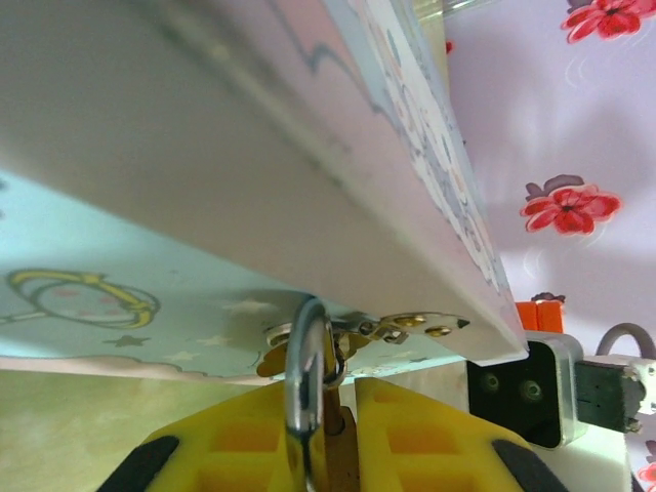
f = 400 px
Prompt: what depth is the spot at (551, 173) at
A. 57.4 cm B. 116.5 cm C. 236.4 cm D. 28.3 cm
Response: A. 57.4 cm

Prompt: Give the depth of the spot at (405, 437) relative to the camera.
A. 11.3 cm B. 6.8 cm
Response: B. 6.8 cm

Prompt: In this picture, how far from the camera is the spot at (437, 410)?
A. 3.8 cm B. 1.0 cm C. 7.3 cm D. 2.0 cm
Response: C. 7.3 cm

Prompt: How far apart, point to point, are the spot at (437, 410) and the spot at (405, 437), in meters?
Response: 0.009 m

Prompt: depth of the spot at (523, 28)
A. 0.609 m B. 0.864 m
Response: A. 0.609 m

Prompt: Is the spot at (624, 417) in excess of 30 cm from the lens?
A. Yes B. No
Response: B. No

